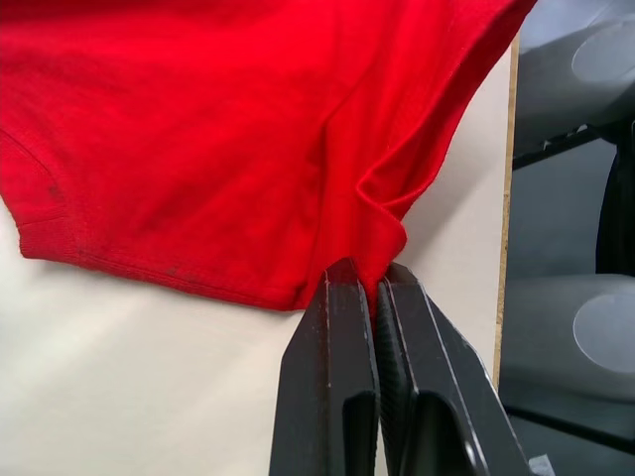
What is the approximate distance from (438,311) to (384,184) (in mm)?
31

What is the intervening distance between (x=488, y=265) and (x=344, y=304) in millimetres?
120

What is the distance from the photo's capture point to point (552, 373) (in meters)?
0.302

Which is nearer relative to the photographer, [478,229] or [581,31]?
[478,229]

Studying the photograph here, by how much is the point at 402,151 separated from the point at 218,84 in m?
0.114

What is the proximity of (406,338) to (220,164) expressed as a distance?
0.380 feet

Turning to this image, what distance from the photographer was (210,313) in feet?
0.463

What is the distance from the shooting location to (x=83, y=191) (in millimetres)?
152

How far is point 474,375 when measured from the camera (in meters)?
0.060

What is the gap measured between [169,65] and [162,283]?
0.321 ft

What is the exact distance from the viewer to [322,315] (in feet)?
0.230

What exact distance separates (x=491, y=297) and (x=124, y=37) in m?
0.199

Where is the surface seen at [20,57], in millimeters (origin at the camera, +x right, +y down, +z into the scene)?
(-130, -79, 169)

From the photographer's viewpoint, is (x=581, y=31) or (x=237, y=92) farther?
(x=581, y=31)

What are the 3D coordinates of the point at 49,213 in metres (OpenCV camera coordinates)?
(-0.102, -0.009, 0.147)

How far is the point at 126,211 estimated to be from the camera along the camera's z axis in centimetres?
14.8

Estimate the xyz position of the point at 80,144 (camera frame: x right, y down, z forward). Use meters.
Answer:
(-0.099, -0.039, 0.162)

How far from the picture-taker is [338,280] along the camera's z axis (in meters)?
0.077

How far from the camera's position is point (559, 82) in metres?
0.354

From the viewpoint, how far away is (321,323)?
2.72 inches
